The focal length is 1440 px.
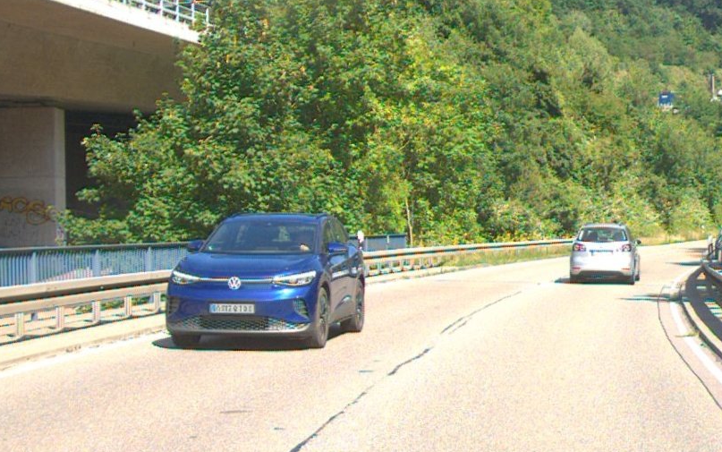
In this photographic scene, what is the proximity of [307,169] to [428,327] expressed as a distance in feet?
66.7

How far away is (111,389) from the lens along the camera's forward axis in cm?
1321

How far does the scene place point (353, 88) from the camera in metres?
45.0

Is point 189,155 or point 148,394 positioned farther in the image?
point 189,155

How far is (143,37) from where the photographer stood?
2504 inches

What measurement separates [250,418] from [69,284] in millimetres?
7862

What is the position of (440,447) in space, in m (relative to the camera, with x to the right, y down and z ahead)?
(0.54, 1.44, 9.86)

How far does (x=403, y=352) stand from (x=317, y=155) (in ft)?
88.9

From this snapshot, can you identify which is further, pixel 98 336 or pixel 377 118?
pixel 377 118

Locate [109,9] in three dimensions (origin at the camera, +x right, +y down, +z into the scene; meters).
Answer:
(-8.88, -7.38, 53.29)

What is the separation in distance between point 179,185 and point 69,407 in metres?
25.0

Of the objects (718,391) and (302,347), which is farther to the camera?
(302,347)

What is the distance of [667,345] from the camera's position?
690 inches

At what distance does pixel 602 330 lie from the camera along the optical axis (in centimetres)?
1986

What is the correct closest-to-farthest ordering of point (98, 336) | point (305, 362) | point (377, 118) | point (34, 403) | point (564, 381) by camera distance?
1. point (34, 403)
2. point (564, 381)
3. point (305, 362)
4. point (98, 336)
5. point (377, 118)

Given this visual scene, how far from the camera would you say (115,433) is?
34.7ft

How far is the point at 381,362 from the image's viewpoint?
15501 mm

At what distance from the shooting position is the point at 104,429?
10768mm

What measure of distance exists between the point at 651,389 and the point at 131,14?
45.2m

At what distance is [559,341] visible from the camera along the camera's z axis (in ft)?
59.8

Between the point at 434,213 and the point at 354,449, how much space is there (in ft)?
161

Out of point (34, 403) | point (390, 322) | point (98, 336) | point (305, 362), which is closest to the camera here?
point (34, 403)

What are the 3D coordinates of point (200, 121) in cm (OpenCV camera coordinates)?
(-391, -246, 3663)
